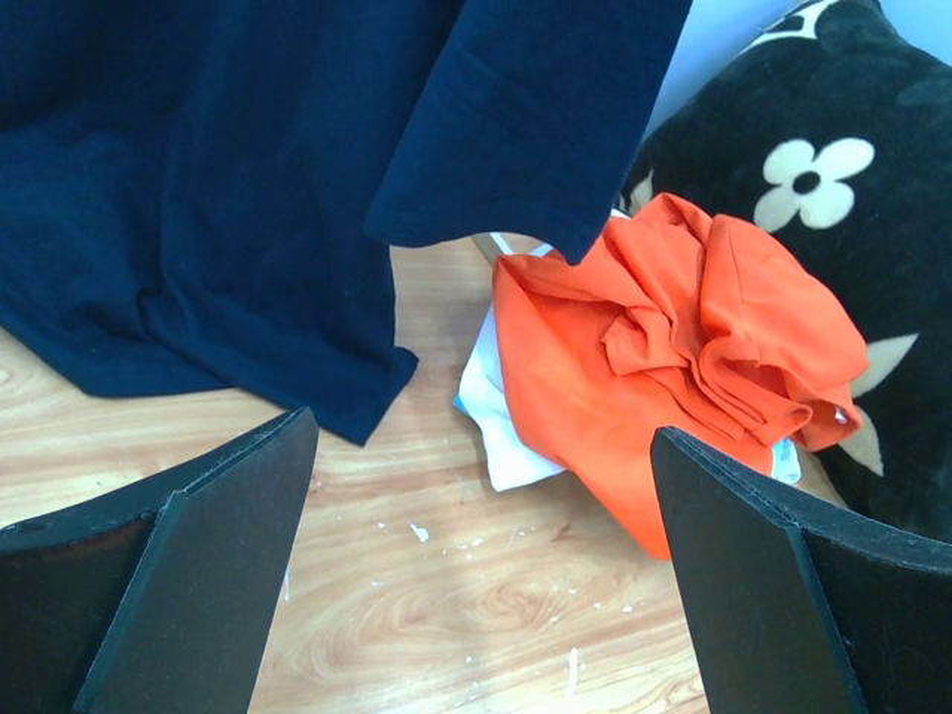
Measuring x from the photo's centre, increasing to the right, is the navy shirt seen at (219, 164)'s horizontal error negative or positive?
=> negative
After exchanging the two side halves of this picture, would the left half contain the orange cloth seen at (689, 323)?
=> yes
